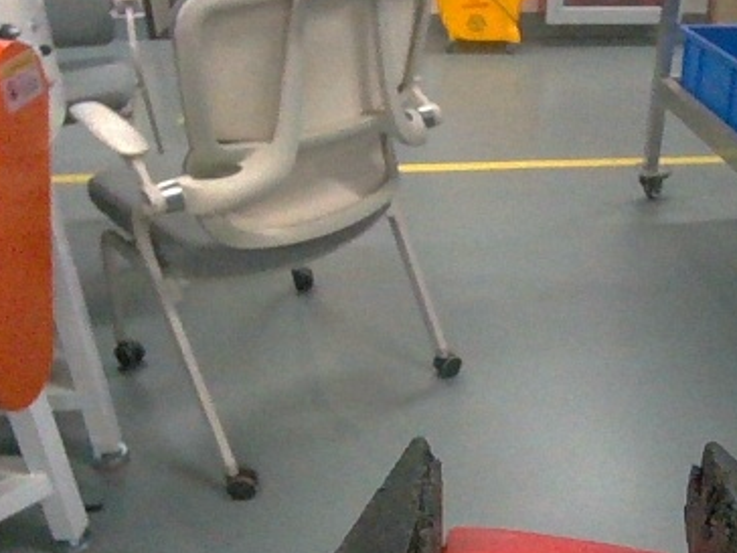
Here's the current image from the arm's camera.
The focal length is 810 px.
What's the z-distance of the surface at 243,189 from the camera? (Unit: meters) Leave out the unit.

1.252

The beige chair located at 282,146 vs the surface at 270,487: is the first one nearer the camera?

Yes

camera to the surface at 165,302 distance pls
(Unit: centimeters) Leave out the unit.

144.2

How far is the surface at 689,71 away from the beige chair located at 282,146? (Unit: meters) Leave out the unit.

1.394

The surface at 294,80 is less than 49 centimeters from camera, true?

No

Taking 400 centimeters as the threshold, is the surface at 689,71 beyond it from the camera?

No

